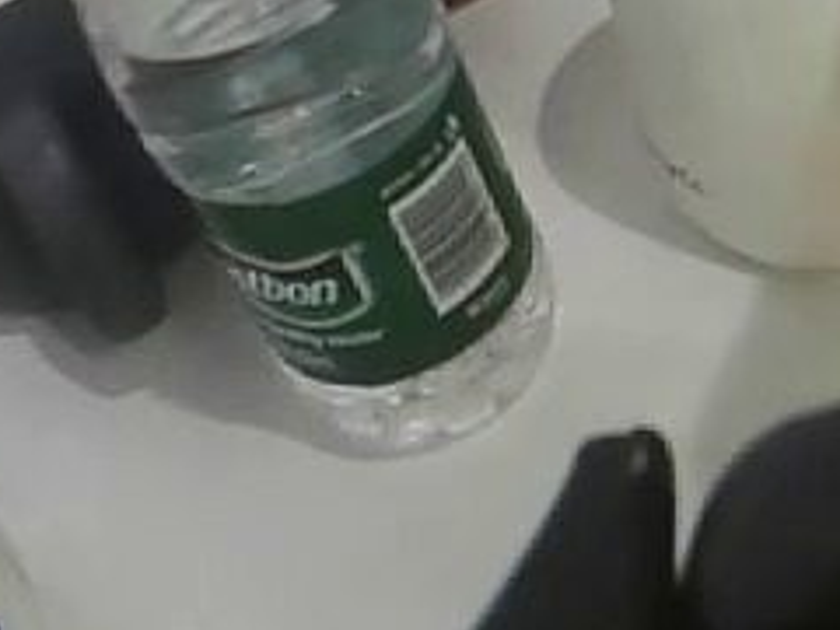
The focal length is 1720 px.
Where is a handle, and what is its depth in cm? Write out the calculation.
Position in the image: (96, 264)
Opposite edges: (5, 121), (140, 333)
Span in the image = sqrt((140 - 5)^2 + (333 - 121)^2) = 251 px
True span ≈ 5.2 cm
Distance from the camera = focal length * true span / span in the image = 1720 * 5.2 / 251 = 35.6 cm
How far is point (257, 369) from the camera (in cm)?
37.7
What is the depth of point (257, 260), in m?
0.31
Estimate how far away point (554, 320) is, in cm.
36.8
